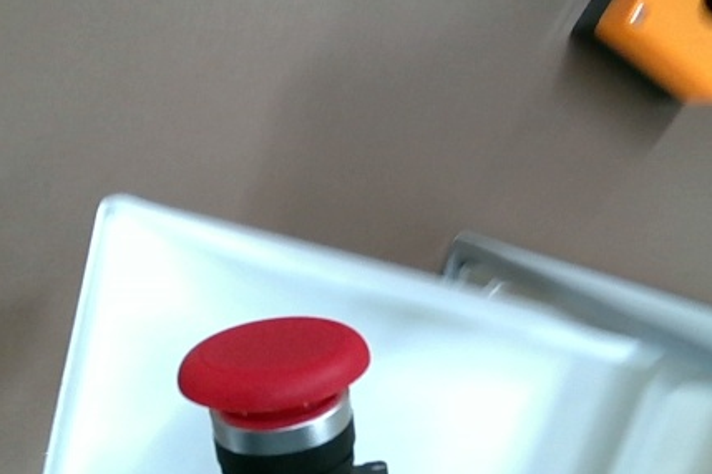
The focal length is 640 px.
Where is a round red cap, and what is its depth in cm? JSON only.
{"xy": [273, 367], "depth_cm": 12.7}
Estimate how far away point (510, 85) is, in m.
0.391
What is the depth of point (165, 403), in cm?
24.8
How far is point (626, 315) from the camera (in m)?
0.227
